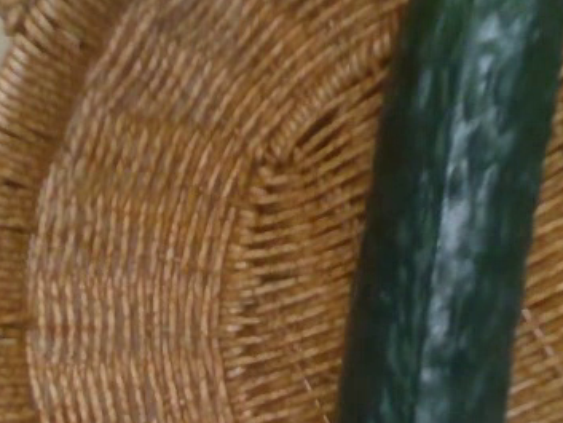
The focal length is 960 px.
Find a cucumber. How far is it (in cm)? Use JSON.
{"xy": [444, 300], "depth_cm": 20.1}
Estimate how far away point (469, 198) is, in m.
0.201
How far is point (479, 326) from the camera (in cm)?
20.1
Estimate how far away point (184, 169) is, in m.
0.257
